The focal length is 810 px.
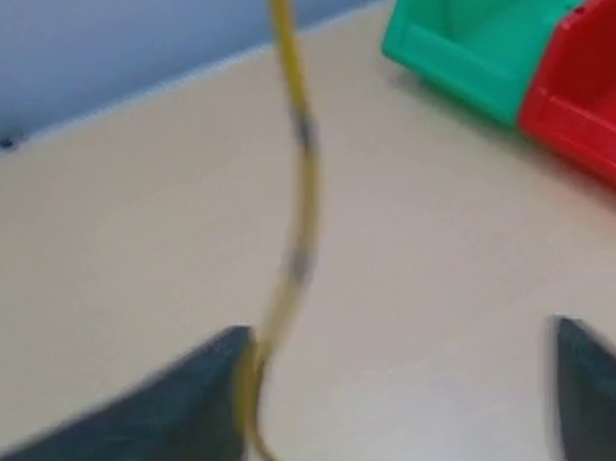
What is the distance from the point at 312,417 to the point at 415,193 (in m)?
0.159

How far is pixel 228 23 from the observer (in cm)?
65.8

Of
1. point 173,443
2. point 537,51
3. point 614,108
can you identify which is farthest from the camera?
point 614,108

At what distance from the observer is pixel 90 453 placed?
0.090 metres

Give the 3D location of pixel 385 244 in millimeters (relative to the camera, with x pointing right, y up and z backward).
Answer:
(46, -8, -474)

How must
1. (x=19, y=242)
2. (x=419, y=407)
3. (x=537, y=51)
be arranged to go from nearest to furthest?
1. (x=419, y=407)
2. (x=537, y=51)
3. (x=19, y=242)

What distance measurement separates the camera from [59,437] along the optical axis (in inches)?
3.81

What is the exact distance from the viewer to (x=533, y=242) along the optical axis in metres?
0.450

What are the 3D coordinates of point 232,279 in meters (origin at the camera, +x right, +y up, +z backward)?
(-0.043, -0.029, -0.484)

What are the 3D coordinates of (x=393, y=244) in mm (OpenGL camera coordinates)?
(51, -8, -473)

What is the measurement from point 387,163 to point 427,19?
0.108 meters

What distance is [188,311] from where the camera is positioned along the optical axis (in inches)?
18.72

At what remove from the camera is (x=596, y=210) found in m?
0.455

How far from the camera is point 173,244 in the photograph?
51.3cm

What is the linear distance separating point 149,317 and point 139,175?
124 millimetres

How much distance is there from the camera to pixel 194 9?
63.8cm

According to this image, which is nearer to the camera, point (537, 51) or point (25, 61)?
point (537, 51)

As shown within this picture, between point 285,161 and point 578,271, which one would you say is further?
point 285,161

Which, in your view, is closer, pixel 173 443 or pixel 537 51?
pixel 173 443

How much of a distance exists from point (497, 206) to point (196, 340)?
191mm

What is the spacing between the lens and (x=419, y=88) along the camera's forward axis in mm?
561

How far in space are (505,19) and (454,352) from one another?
0.944 feet

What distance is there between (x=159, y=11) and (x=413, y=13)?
0.206 m
